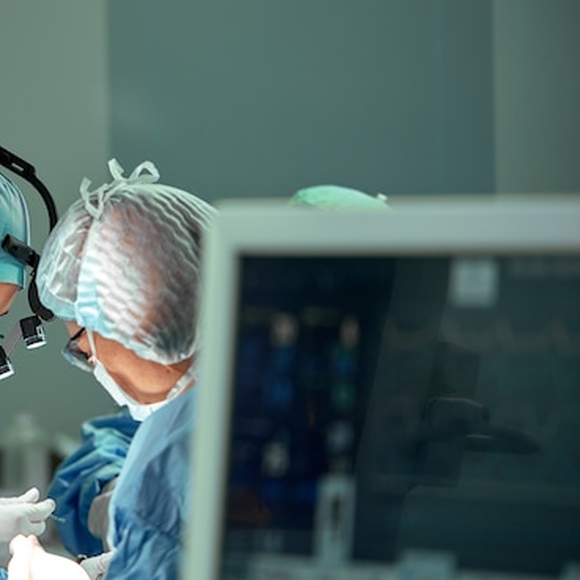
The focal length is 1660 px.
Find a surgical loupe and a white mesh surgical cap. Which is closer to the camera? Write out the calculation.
Surgical loupe: pixel (10, 244), depth ≈ 216.3 cm
White mesh surgical cap: pixel (129, 264), depth ≈ 181.8 cm
Comparison: 181.8 < 216.3
Answer: white mesh surgical cap
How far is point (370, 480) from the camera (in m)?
1.498
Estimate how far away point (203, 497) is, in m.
1.503
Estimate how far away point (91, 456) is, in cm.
232.6
